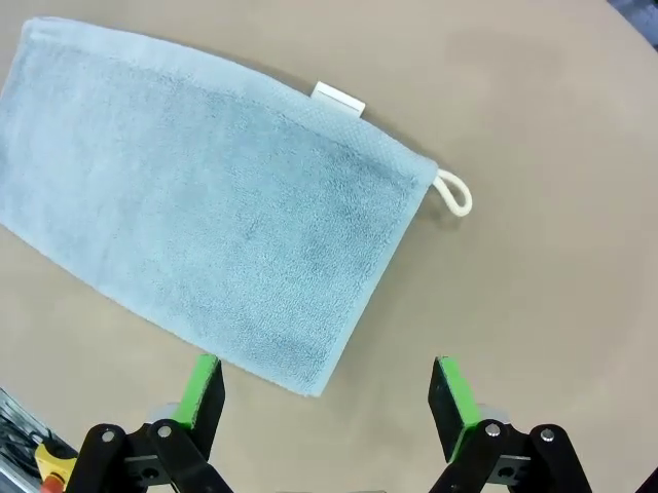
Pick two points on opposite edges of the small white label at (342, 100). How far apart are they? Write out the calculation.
True size ≈ 3.2 cm
Endpoints: (313, 88), (363, 109)
Size in pixels = √((363 - 313)² + (109 - 88)²) = 54 px
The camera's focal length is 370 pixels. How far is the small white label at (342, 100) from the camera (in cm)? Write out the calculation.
Distance = focal length × true size / size in pixels = 370 × 3.2 / 54 = 21.9 cm
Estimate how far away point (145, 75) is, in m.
0.205
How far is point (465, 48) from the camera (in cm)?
19.3
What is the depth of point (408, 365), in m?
0.238
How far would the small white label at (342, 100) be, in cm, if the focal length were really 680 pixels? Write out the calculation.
Distance = focal length × true size / size in pixels = 680 × 3.2 / 54 = 40.3 cm
